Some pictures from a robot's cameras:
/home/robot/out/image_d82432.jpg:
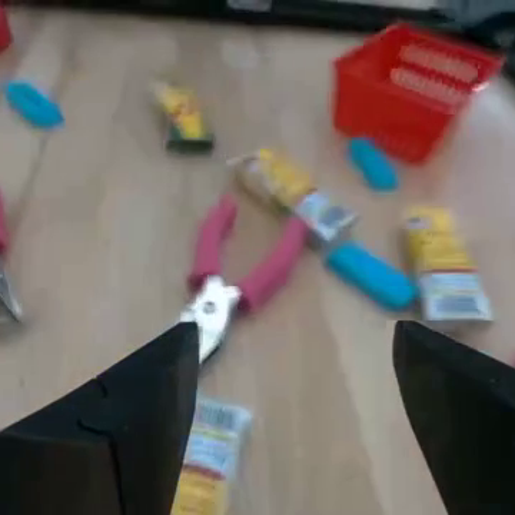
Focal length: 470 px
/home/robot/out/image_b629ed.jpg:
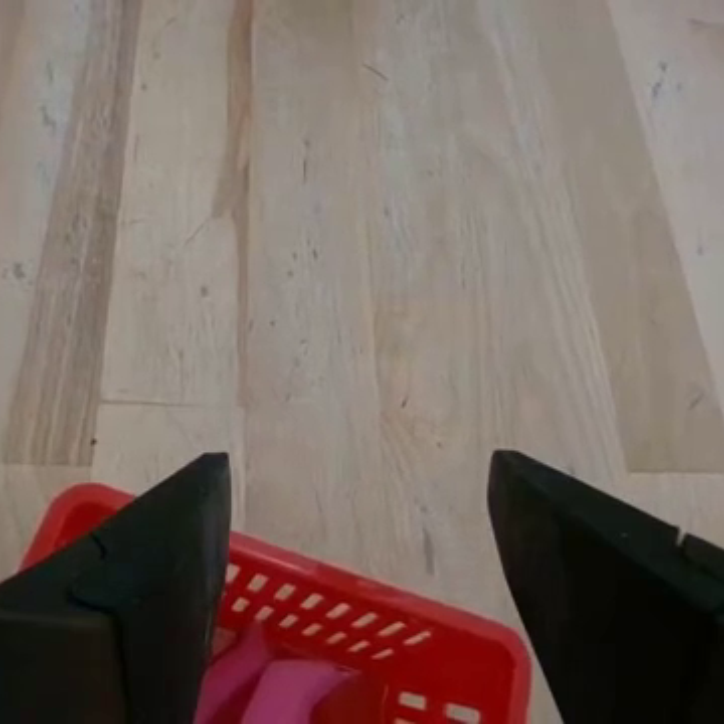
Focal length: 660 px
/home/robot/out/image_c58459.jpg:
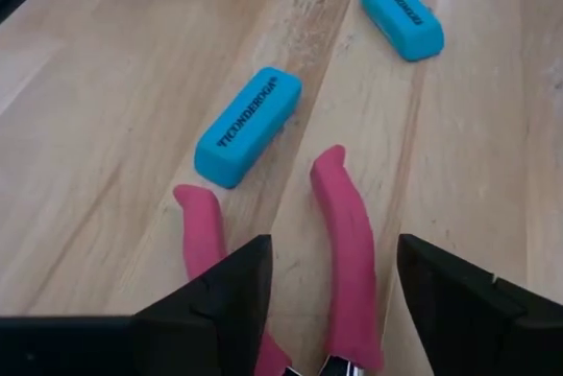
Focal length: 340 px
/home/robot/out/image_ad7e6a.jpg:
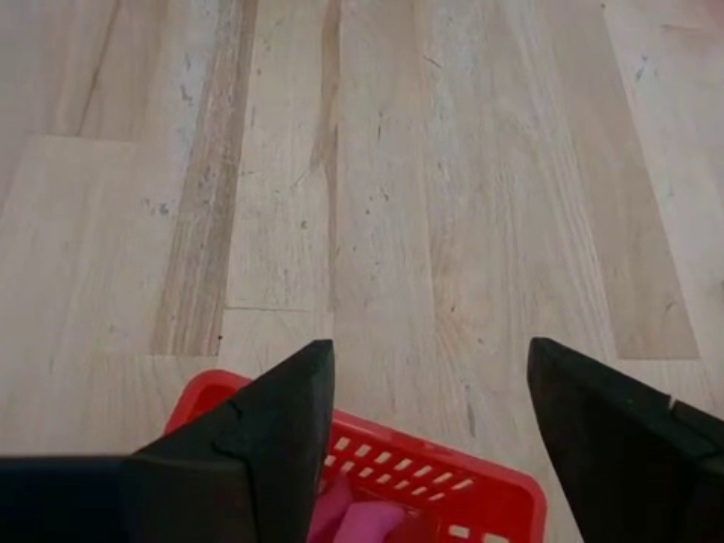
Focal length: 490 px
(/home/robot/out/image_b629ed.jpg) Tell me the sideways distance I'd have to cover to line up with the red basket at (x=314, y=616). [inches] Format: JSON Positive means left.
{"left_in": 0.2}
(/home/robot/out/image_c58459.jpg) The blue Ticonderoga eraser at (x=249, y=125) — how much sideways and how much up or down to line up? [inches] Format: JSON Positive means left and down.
{"left_in": 1.2, "down_in": -1.3}
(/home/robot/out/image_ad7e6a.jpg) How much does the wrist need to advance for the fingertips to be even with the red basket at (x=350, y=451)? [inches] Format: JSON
{"estimate_in": 1.3}
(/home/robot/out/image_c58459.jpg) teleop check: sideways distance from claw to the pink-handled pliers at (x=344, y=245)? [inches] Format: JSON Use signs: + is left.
{"left_in": -0.1}
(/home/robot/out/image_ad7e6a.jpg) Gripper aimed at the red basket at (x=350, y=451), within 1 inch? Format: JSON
{"estimate": false}
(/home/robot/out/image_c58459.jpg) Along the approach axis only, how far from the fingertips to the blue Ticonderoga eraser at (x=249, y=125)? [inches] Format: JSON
{"estimate_in": 1.3}
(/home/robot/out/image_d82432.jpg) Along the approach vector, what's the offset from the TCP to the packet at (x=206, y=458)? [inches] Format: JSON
{"estimate_in": 2.2}
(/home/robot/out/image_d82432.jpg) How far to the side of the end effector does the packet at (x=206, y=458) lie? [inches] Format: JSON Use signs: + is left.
{"left_in": 1.1}
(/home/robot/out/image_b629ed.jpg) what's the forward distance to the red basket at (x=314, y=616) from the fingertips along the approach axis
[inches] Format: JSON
{"estimate_in": 1.4}
